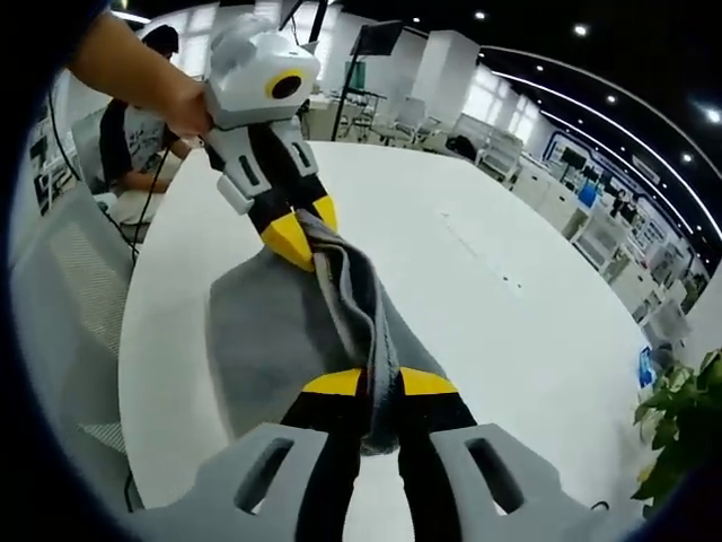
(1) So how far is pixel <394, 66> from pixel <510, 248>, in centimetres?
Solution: 489.2cm.
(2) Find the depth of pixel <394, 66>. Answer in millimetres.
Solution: 3483mm.
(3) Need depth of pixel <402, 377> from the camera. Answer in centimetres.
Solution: 9.9cm.
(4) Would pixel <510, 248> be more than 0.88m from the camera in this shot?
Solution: Nope.
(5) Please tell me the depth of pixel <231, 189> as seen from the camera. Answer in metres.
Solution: 0.137m.
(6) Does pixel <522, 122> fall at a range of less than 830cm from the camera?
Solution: Yep.
